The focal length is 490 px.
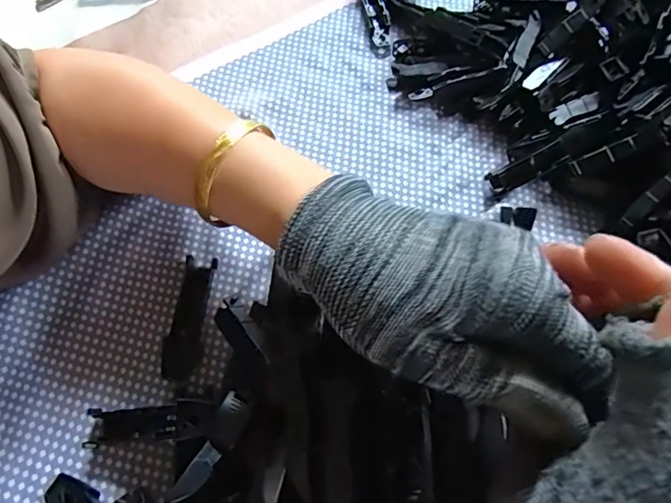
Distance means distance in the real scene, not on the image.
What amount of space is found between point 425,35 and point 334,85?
0.244 ft

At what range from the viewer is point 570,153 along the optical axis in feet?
1.012

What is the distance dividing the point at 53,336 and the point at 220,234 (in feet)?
0.357

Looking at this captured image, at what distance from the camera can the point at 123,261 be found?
0.285 metres

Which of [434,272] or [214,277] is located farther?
[214,277]

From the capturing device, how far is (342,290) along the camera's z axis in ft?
0.555

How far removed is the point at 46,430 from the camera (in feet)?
0.810

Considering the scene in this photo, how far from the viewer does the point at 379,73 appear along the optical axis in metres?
0.354

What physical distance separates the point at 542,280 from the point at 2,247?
8.99 inches

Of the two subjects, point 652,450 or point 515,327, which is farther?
point 515,327

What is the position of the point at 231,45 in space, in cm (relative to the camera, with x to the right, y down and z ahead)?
(-7.9, -15.6, 35.6)

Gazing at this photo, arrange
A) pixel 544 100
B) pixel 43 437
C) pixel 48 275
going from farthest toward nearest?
1. pixel 544 100
2. pixel 48 275
3. pixel 43 437

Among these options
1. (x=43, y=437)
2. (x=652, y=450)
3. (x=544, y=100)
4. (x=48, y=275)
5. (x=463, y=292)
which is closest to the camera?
(x=652, y=450)

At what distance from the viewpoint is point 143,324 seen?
27.2 centimetres

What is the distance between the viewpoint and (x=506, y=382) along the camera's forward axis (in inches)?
6.13

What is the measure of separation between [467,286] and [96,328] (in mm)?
212

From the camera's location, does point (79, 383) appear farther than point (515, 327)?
Yes

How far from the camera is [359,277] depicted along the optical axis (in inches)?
6.51

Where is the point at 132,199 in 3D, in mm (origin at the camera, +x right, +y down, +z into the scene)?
(-126, -32, 293)

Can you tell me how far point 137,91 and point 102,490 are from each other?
0.195 m

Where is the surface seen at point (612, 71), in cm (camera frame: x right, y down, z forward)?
(18.0, -11.8, 32.7)

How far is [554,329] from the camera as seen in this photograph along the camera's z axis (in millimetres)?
155
